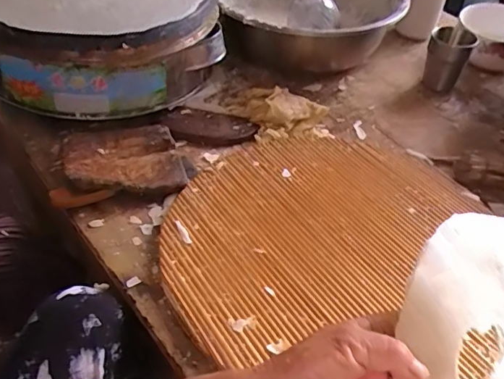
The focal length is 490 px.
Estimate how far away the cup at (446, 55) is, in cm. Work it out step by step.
Edge pixels: (460, 25), (427, 89)
Physical span ≈ 12.5 cm
Apparent span = sqrt((460 - 427)^2 + (89 - 25)^2) = 72 px
Distance = focal length * physical span / apparent span = 490 * 12.5 / 72 = 85.1 cm
